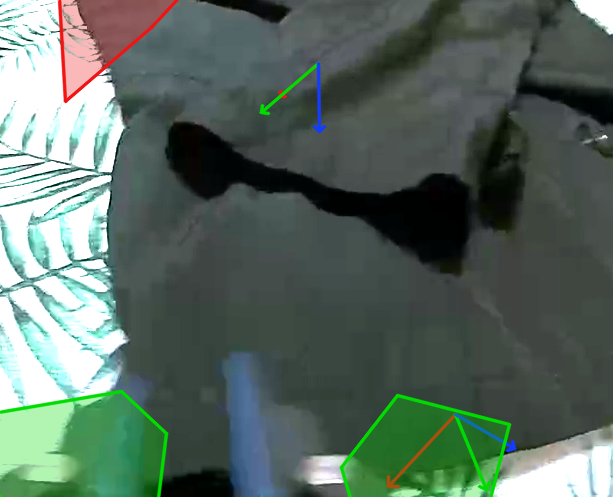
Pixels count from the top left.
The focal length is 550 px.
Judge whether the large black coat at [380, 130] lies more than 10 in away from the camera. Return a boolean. false
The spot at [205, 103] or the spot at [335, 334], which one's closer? spot at [335, 334]
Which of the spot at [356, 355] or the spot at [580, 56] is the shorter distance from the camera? spot at [356, 355]
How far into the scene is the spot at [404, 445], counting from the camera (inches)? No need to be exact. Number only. 5
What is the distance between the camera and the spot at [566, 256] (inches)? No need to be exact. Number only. 7
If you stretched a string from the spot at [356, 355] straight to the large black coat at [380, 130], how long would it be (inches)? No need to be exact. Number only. 4
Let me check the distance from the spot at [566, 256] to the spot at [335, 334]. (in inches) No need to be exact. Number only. 4
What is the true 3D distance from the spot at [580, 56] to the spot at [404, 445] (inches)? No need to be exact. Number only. 13
